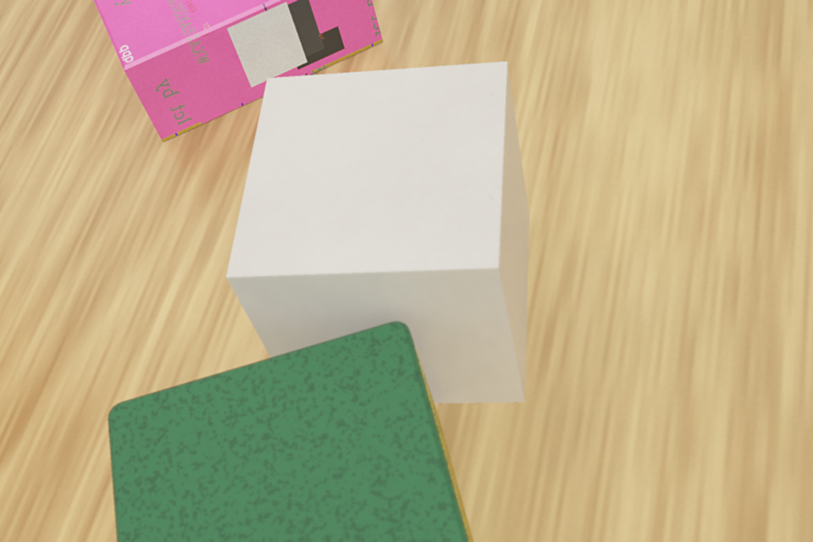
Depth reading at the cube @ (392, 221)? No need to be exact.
8 inches

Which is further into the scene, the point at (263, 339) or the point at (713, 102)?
the point at (713, 102)

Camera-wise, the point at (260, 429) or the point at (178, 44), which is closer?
the point at (260, 429)

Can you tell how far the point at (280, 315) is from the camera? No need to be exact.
9 inches

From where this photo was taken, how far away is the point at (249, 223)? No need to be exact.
9 inches

